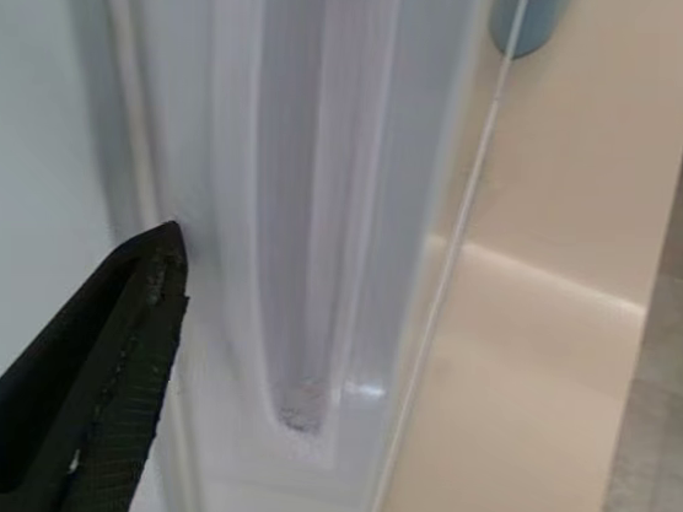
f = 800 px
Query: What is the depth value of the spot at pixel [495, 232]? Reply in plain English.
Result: The camera depth at the spot at pixel [495, 232] is 18.9 inches.
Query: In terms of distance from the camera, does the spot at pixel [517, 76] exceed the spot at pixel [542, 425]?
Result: Yes
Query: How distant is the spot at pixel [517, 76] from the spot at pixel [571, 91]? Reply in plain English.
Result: The Euclidean distance from the spot at pixel [571, 91] to the spot at pixel [517, 76] measures 1.7 inches.
